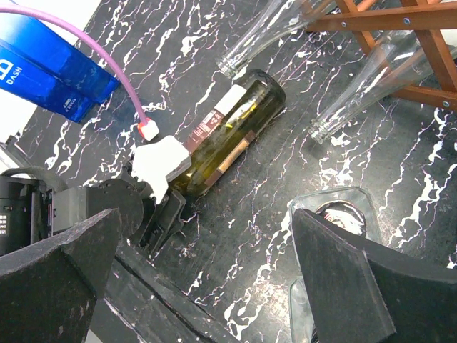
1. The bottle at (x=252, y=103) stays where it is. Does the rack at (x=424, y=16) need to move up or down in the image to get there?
Down.
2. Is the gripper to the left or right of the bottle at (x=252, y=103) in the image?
Left.
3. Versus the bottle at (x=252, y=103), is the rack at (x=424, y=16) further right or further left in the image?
Right.
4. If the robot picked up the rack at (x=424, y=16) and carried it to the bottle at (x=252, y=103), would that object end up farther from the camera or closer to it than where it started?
Farther.
